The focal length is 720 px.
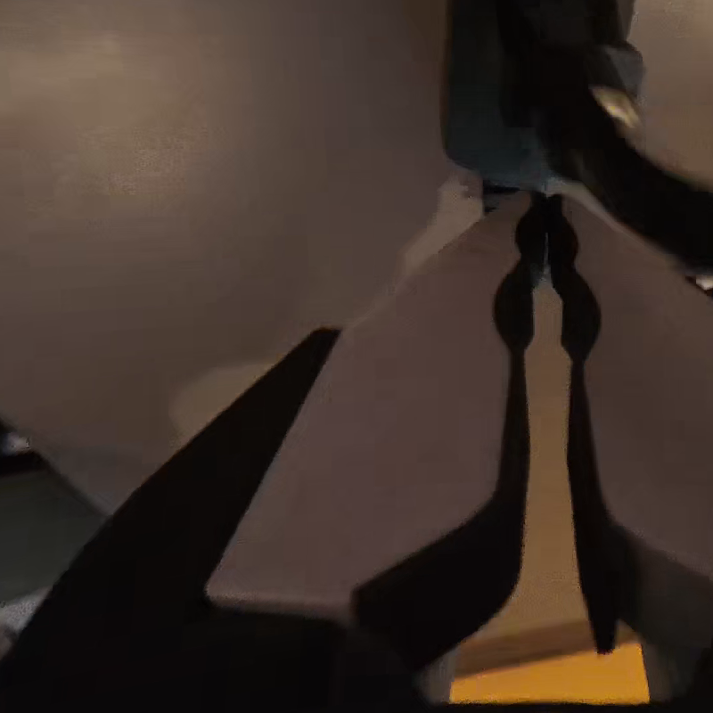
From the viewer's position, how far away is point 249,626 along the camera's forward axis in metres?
0.07

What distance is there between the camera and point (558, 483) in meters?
0.28

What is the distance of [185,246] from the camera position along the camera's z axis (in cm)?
22.1

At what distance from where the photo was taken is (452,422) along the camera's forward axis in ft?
0.28

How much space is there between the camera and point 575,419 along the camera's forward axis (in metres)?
0.09

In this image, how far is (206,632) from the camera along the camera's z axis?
70 millimetres
